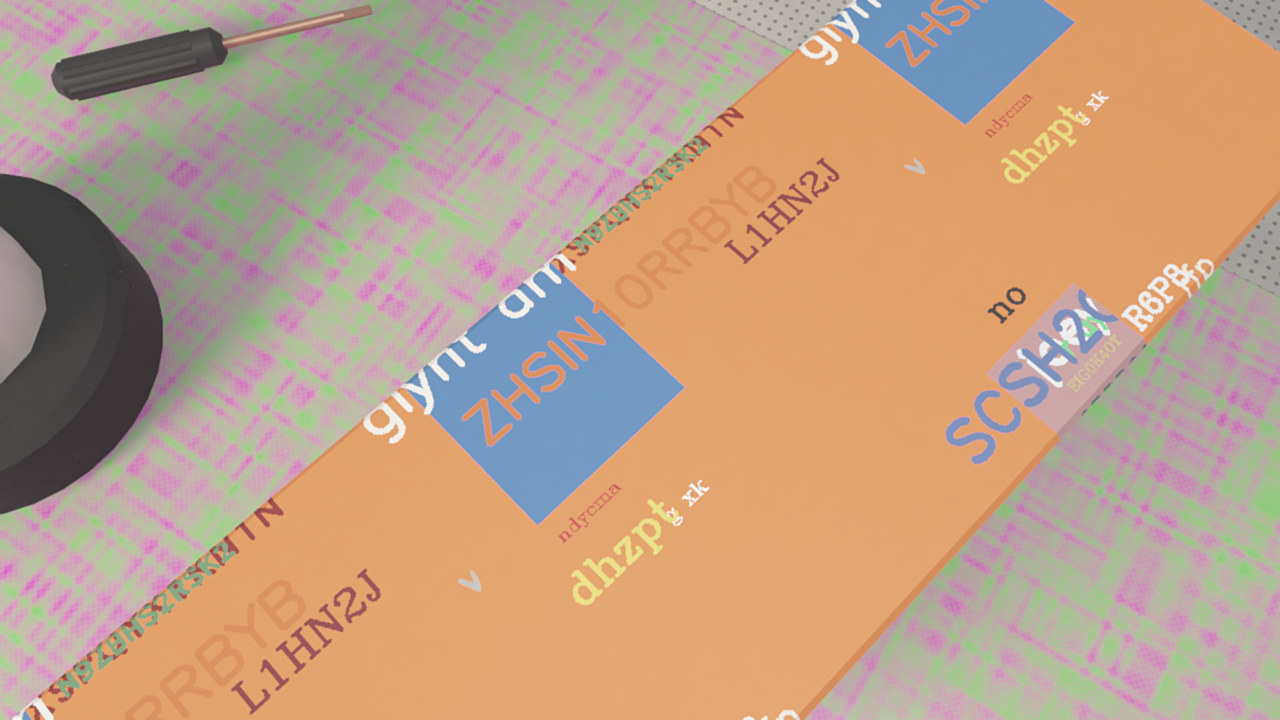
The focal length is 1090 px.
Of the two, pixel (1266, 498) and the screwdriver at pixel (168, 57), the farther is the screwdriver at pixel (168, 57).
When pixel (962, 334) and pixel (59, 72) are compared by camera distance, the farther is pixel (59, 72).
The distance between the lens and pixel (624, 231) is 13 cm.
The 3D distance between the screwdriver at pixel (168, 57) and pixel (471, 216) comes to 12 cm.
The estimated depth of pixel (94, 249) from the camera is 33 cm.
The estimated depth of pixel (471, 216) from the camera is 37 cm.
Looking through the camera, pixel (246, 83) is about 40 cm away.
The real-world distance between pixel (962, 334) and pixel (624, 231) is approximately 4 cm.
